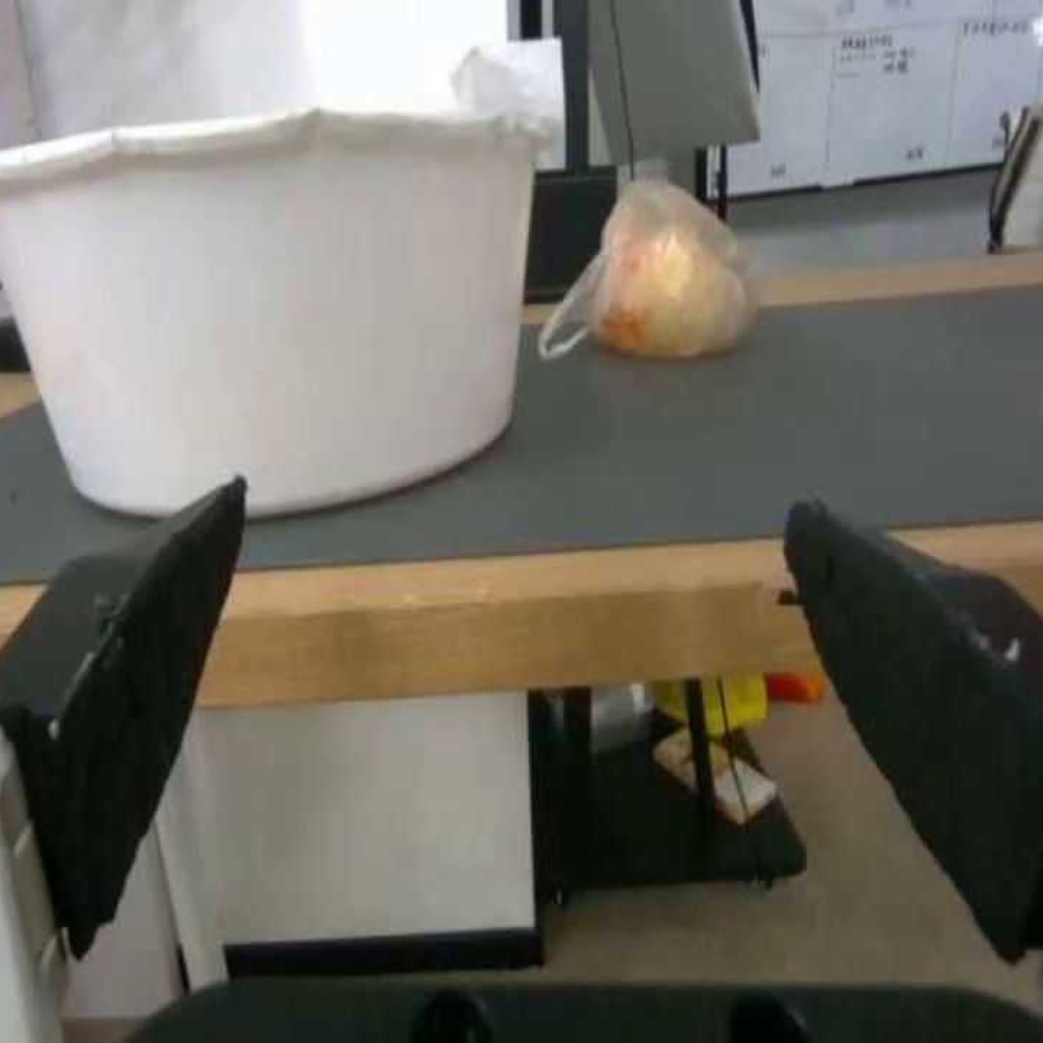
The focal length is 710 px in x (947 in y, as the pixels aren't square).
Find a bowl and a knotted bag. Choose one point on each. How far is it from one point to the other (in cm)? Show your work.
Bowl: pixel (257, 291), depth ≈ 20.4 cm
Knotted bag: pixel (669, 280), depth ≈ 39.7 cm
Gap across the image ≈ 18.5 cm
Depth gap = 39.7 - 20.4 = 19.3 cm
Total distance = √(gap across the image² + depth gap²) = √(18.5² + 19.3²) = 26.7 cm
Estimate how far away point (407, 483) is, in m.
0.24
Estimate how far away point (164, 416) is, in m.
0.22
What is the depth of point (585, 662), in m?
0.19
